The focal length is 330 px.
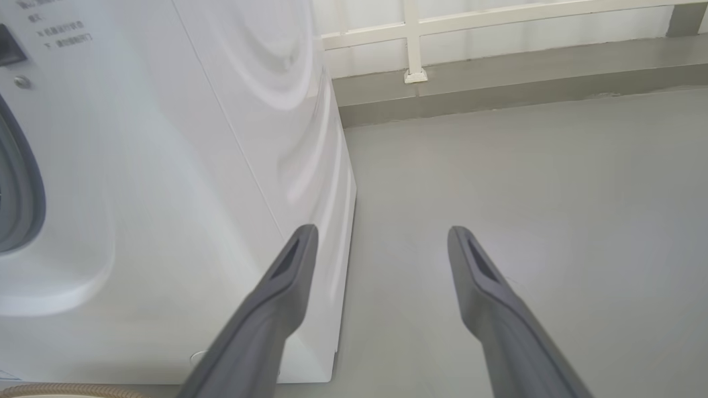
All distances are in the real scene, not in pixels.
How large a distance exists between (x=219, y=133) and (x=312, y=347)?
0.254m

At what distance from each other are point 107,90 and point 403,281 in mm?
472

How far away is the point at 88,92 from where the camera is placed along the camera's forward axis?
0.177m

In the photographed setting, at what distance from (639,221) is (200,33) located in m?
0.674

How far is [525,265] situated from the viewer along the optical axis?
51.1 cm

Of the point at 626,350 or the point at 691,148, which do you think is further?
the point at 691,148

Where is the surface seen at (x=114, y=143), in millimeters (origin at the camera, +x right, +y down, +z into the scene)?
(-142, -33, 198)

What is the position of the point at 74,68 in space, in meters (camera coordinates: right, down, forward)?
(-0.145, -0.068, 0.168)

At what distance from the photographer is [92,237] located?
29.1cm

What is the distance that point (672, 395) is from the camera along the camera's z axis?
0.335m

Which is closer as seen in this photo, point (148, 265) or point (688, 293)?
point (148, 265)

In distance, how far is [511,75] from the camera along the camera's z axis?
875 mm

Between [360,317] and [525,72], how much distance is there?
0.797m

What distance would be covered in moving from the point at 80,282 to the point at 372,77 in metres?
0.894

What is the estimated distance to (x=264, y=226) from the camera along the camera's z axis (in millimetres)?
283

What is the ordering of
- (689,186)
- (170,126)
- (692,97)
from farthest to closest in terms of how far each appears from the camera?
(692,97) → (689,186) → (170,126)

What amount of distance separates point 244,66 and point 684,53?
3.760ft

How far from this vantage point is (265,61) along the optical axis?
0.984ft

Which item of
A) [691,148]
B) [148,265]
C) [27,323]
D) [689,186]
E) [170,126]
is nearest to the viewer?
[170,126]

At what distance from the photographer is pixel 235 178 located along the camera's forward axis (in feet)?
0.799

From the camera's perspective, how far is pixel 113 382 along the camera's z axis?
1.606 feet

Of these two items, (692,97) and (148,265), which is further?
(692,97)

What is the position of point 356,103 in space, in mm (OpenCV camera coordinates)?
(10, -275, 933)
